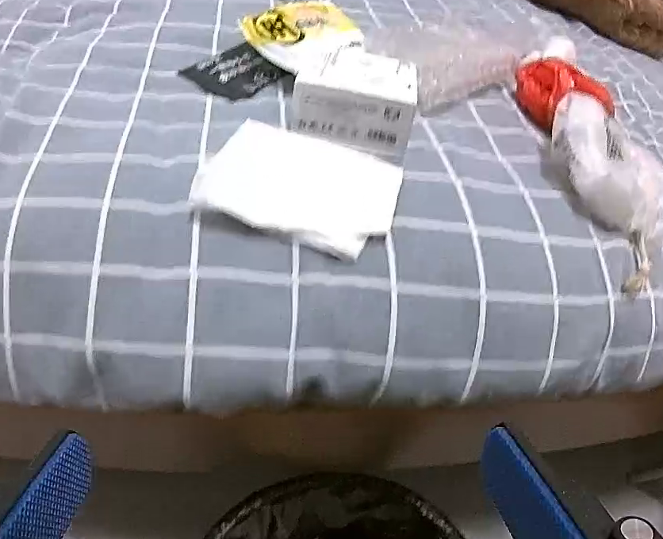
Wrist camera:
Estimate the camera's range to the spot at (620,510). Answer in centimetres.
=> ~69.2 centimetres
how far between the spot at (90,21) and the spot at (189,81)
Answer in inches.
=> ~5.9 inches
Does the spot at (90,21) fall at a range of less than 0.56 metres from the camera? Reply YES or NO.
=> YES
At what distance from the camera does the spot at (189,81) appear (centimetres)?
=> ~32.1 centimetres
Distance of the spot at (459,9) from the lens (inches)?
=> ~20.4 inches
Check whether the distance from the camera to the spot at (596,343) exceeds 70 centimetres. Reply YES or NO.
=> NO
